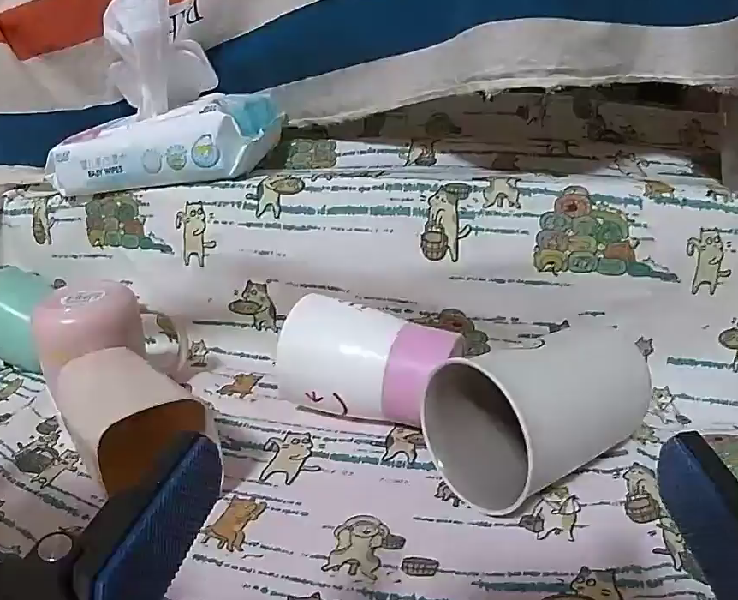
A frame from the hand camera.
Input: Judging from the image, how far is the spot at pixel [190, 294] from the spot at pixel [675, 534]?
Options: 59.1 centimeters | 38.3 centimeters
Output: 38.3 centimeters
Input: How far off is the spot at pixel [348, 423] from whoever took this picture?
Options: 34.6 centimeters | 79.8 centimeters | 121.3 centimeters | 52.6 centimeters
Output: 34.6 centimeters
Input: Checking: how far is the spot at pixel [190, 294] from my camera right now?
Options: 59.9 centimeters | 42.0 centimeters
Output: 42.0 centimeters
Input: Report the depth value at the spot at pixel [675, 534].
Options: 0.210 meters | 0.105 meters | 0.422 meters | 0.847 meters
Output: 0.210 meters
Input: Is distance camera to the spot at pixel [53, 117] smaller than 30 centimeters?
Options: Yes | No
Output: No
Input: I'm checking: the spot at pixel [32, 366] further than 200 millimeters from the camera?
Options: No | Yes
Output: Yes
